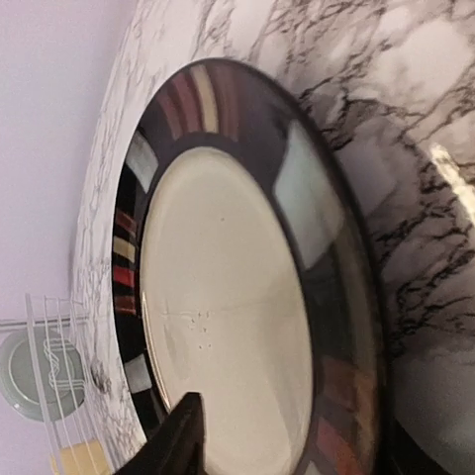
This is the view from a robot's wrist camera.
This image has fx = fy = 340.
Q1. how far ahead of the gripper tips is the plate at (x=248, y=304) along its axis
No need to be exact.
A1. The plate at (x=248, y=304): 0.04 meters.

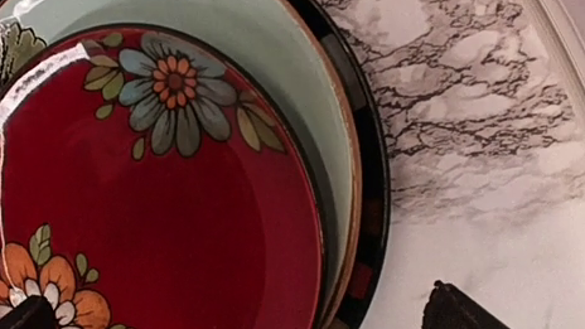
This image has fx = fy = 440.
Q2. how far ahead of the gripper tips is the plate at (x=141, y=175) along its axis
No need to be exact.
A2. The plate at (x=141, y=175): 0.07 meters.

